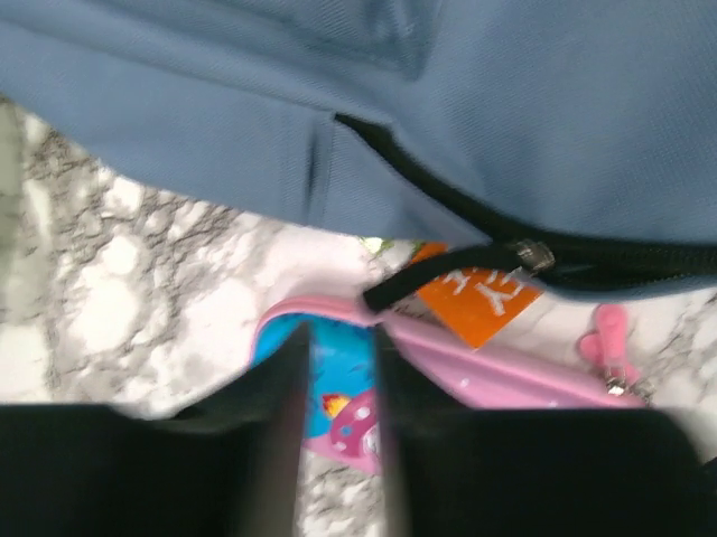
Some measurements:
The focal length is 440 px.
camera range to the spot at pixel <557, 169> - 0.137 m
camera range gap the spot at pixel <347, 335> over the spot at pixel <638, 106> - 0.093 m
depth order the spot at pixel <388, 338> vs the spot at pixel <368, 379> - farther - The spot at pixel <368, 379>
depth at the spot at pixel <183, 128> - 0.162 m
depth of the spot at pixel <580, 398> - 0.204 m
